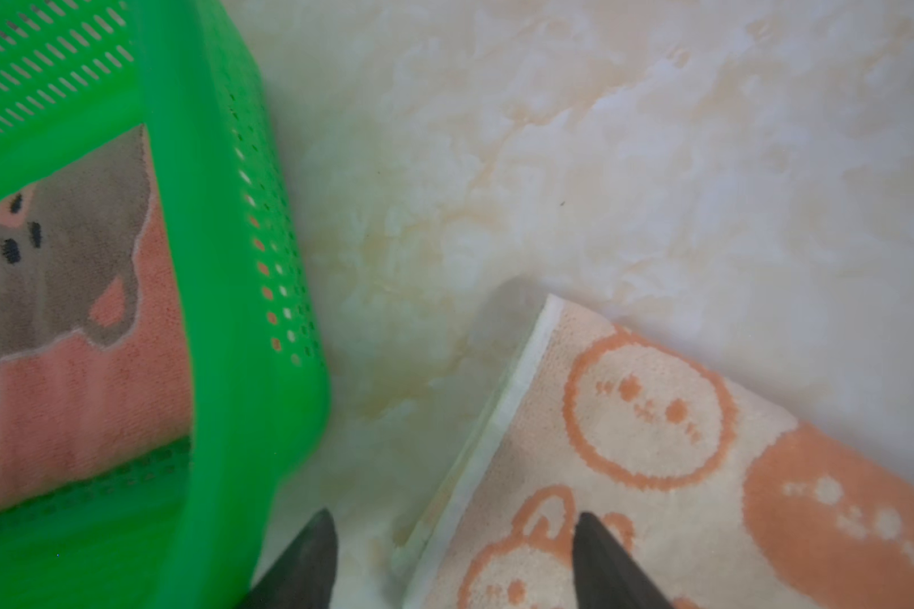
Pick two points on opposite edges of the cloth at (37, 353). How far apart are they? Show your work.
Physical span ≈ 13.1 cm
Edges: (9, 196), (62, 484)
Span in the image = √((62 − 9)² + (484 − 196)²) = 293 px
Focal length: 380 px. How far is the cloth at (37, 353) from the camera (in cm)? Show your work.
Depth = focal length × physical span / span in the image = 380 × 13.1 / 293 = 17.0 cm
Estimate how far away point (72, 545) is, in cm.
15.9
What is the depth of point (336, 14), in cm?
18.5
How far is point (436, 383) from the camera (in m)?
0.156
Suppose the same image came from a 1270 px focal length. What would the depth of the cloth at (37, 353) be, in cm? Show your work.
Depth = focal length × physical span / span in the image = 1270 × 13.1 / 293 = 56.8 cm
